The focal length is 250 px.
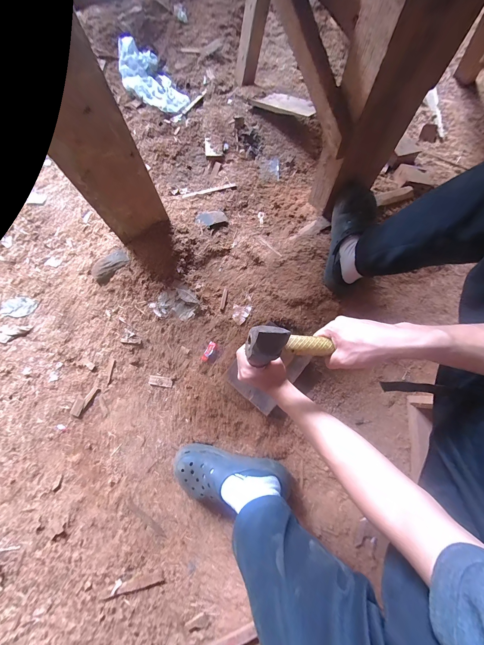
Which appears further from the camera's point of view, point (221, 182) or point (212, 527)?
point (221, 182)

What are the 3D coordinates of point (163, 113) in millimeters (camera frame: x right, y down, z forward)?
(-278, -744, 882)

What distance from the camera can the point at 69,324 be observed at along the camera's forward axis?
697mm

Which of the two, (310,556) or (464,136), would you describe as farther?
(464,136)

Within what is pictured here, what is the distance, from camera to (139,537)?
22.17 inches

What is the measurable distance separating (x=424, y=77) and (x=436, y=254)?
259 mm

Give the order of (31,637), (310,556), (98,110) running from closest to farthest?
1. (310,556)
2. (98,110)
3. (31,637)

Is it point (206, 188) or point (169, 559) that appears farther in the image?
point (206, 188)

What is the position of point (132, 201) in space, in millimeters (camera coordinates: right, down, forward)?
(-242, -267, 548)

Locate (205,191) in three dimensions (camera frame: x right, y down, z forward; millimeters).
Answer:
(-112, -410, 774)

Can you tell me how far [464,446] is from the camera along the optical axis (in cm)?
33.7

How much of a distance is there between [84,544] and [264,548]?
0.479 m

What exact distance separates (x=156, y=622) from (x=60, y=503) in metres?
0.329

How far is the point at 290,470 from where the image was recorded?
0.575 metres

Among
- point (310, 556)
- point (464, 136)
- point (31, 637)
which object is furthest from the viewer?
point (464, 136)

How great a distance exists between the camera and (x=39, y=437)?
618mm

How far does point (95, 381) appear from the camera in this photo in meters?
0.654

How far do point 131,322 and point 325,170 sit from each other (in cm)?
61.6

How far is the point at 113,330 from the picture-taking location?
67.4cm

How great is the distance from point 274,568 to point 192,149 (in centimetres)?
105.9

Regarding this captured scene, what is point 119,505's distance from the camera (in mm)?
573

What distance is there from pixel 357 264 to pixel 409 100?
0.871ft

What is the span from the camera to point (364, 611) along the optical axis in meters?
0.249
